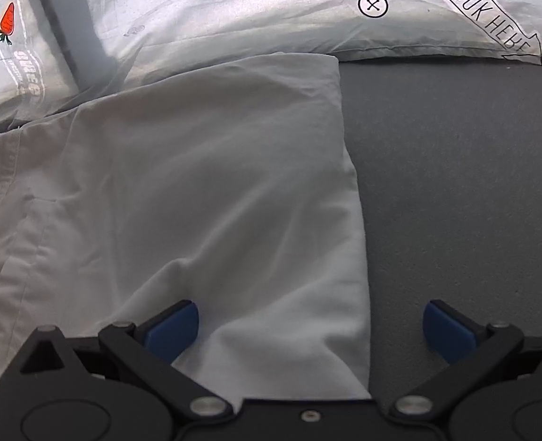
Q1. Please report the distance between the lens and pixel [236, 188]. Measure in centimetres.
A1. 14.3

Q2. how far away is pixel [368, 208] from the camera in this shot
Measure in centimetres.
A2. 19.3

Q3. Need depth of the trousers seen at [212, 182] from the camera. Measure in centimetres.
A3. 14.6

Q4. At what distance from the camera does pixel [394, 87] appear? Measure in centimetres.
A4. 26.5

